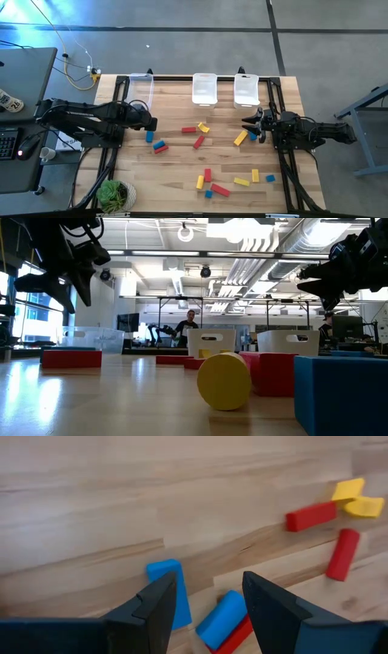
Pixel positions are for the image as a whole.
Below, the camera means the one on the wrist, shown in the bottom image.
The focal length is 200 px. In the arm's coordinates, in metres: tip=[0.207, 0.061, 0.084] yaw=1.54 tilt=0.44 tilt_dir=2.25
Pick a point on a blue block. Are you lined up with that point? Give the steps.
Blue block: pixel (181, 607)
Spot straight below the gripper: (174, 559)
Gap right in the picture ≈ 0.004 m
Gap up in the picture ≈ -0.046 m
Picture right, in the arm's axes = (cos(yaw), sin(yaw)) = (cos(1.54), sin(1.54)) = (0.031, 1.000)
Picture up, in the arm's axes = (-sin(yaw), cos(yaw)) = (-1.000, 0.031)
Move = gap right × picture right + gap up × picture up = 0.004 × (0.031, 1.000) + (-0.046) × (-1.000, 0.031) = (0.046, 0.003) m
Goal = tip + move = (0.207, 0.061) + (0.046, 0.003) = (0.253, 0.064) m
Distance to move = √(0.046² + 0.003²) = 0.046 m
Lined up (within 0.02 m)? 0.046 ≥ 0.02, so no
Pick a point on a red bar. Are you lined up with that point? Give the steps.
Red bar: pixel (231, 636)
Spot straight below the gripper: (174, 559)
Gap right in the picture ≈ 0.061 m
Gap up in the picture ≈ -0.085 m
Picture right, in the arm's axes = (cos(yaw), sin(yaw)) = (cos(1.54), sin(1.54)) = (0.031, 1.000)
Picture up, in the arm's axes = (-sin(yaw), cos(yaw)) = (-1.000, 0.031)
Move = gap right × picture right + gap up × picture up = 0.061 × (0.031, 1.000) + (-0.085) × (-1.000, 0.031) = (0.087, 0.058) m
Goal = tip + move = (0.207, 0.061) + (0.087, 0.058) = (0.294, 0.119) m
Distance to move = √(0.087² + 0.058²) = 0.105 m
Lined up (within 0.02 m)? 0.105 ≥ 0.02, so no
